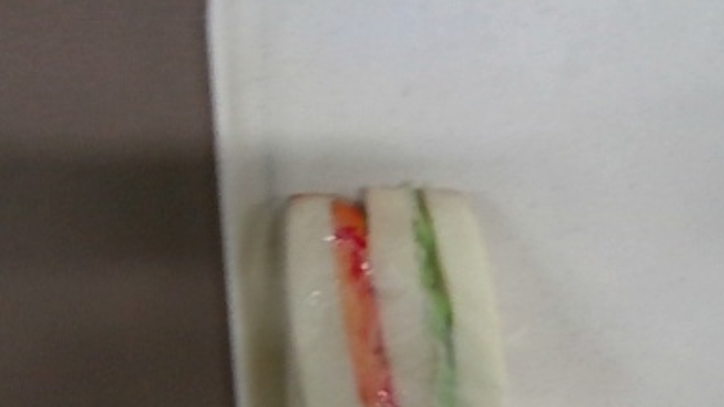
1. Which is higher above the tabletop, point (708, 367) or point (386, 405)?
Point (386, 405).
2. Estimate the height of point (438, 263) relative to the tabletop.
0.042 metres.
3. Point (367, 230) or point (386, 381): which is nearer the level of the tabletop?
Point (367, 230).
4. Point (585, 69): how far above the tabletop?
0.000 metres.
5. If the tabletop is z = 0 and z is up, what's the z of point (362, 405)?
0.070 metres.
